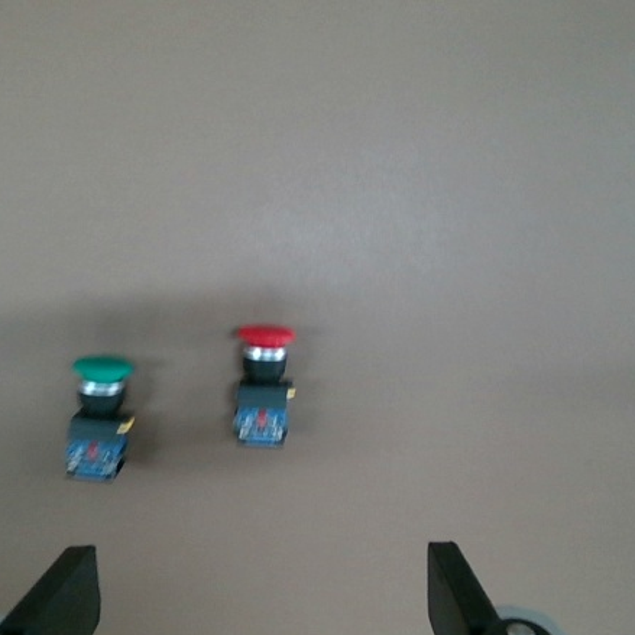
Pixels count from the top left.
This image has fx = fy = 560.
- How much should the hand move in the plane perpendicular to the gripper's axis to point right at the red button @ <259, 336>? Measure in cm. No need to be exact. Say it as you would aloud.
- One centimetre to the left; four centimetres up
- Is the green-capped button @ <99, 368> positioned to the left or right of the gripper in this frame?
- Left
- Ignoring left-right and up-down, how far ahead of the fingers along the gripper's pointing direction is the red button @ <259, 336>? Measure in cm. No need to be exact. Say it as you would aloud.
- Twenty-one centimetres
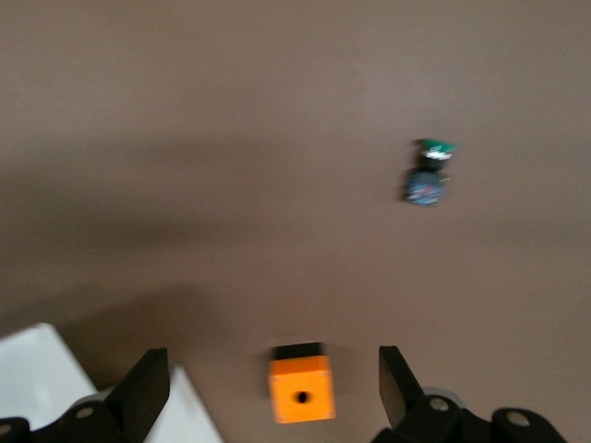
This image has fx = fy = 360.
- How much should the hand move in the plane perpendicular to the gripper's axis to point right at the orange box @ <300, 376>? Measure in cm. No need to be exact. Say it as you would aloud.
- Two centimetres to the right; seventeen centimetres down
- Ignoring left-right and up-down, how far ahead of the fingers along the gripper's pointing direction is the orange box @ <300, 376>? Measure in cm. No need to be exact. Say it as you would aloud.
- Twenty-eight centimetres
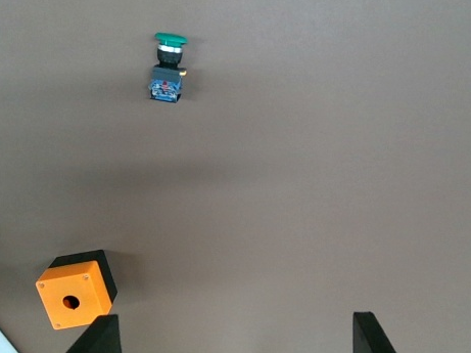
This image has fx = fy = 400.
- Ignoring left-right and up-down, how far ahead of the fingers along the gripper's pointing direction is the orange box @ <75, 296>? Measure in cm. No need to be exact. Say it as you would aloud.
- Thirty-four centimetres
